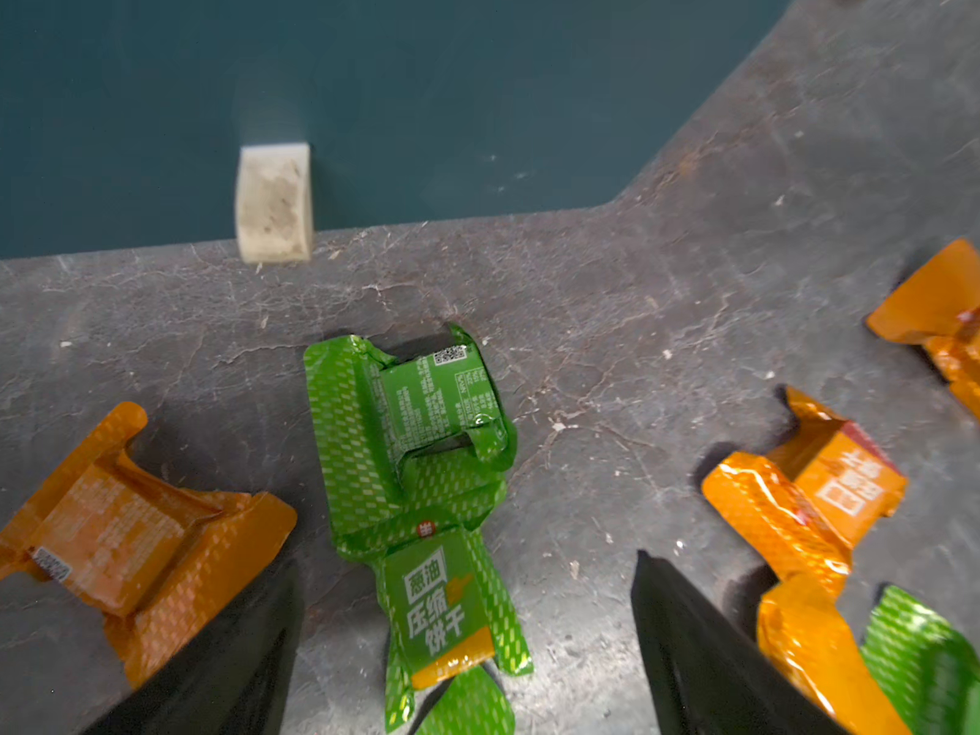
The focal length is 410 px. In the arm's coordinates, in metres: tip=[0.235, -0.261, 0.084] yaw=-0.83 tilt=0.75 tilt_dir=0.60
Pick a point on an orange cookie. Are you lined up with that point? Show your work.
Orange cookie: pixel (120, 528)
Spot straight below the gripper: (440, 549)
Error right in the picture ≈ -0.108 m
Error up in the picture ≈ 0.008 m
Picture right, in the arm's axes = (cos(yaw), sin(yaw)) = (cos(-0.83), sin(-0.83)) = (0.675, -0.738)
Picture up, in the arm's axes = (-sin(yaw), cos(yaw)) = (0.738, 0.675)
Move = error right * picture right + error up * picture up = -0.108 * (0.675, -0.738) + 0.008 * (0.738, 0.675) = (-0.067, 0.085) m
Goal = tip + move = (0.235, -0.261) + (-0.067, 0.085) = (0.168, -0.176) m
Distance to move = sqrt((-0.067)^2 + 0.085^2) = 0.108 m
Lined up (within 0.02 m)? 0.108 >= 0.02, so no
